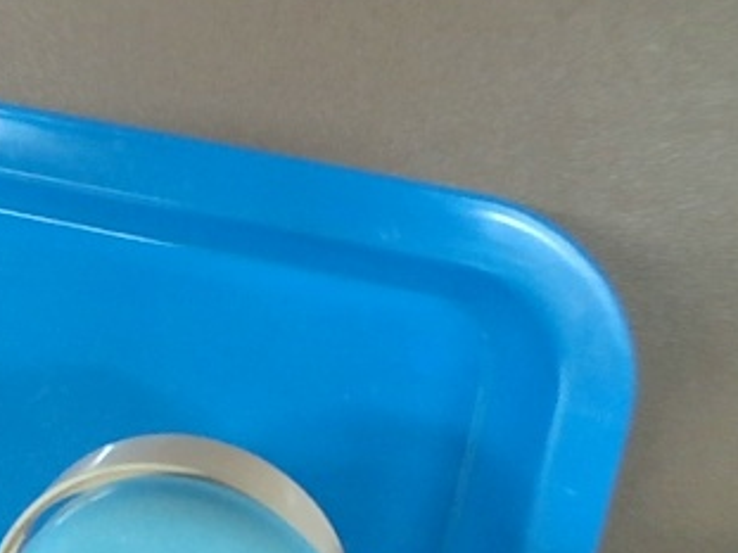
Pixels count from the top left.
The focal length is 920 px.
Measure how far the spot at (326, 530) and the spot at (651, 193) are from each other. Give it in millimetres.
Best guess: 107 millimetres.
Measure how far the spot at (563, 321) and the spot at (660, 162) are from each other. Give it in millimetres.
Best guess: 51 millimetres.
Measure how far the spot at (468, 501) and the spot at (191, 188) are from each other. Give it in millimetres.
Best guess: 93 millimetres.
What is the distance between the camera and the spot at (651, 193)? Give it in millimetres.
Around 209 millimetres.
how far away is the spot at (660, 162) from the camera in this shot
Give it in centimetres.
The spot at (660, 162) sits about 20.9 centimetres away.
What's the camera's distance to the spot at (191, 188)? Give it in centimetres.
17.9 centimetres, roughly.
